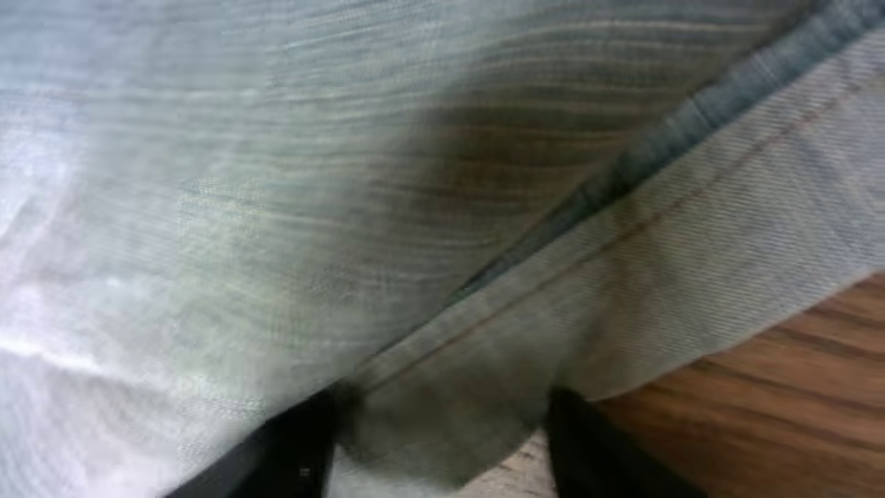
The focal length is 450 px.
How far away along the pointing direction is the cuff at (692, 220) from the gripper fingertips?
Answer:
~0.007 metres.
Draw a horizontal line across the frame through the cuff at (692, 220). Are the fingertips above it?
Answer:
No.
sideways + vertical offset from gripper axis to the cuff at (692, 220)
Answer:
Right 0.048 metres, up 0.041 metres.
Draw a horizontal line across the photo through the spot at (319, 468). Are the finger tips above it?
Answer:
Yes.
